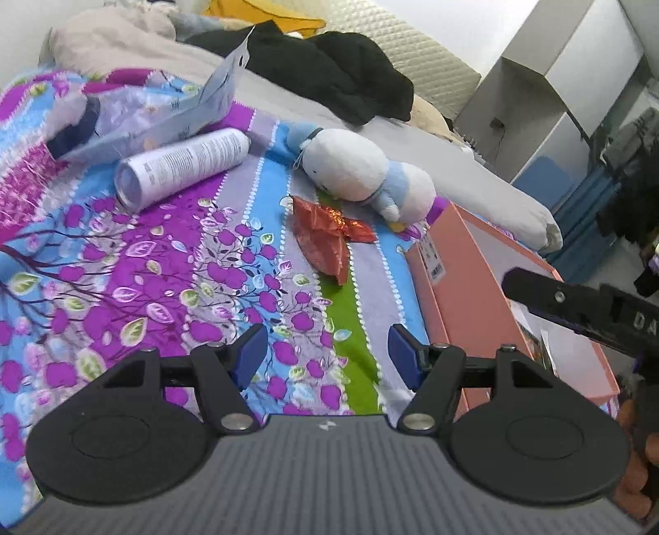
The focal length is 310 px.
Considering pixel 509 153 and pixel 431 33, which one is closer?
pixel 431 33

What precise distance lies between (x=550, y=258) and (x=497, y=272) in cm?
218.6

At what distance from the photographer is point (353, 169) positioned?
423mm

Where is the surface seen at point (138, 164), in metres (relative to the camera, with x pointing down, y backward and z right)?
(-0.095, -0.257, -0.193)

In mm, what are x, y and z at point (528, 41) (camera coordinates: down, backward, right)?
(-1432, -1321, 1309)

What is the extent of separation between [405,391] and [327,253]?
17.1cm

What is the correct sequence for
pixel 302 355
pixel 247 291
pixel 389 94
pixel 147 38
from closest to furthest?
pixel 302 355 → pixel 247 291 → pixel 147 38 → pixel 389 94

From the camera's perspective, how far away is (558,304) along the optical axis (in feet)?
0.407

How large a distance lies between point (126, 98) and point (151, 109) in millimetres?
64

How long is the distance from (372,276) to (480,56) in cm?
213.5

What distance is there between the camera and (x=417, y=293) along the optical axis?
1.366ft

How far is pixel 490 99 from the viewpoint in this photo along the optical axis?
5.884ft

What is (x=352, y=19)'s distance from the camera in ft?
4.557

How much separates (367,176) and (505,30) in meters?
2.164

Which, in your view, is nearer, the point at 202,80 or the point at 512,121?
the point at 202,80

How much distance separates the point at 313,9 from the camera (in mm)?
1311

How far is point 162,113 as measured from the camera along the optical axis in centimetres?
32.0

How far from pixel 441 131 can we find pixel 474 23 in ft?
3.947

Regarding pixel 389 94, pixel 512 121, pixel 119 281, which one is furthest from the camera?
pixel 512 121

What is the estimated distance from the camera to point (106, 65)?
370 millimetres

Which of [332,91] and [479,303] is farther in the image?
[332,91]

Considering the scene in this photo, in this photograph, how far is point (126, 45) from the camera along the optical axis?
42.1cm

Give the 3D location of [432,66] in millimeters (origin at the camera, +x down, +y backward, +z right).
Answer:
(-1227, -1605, 650)
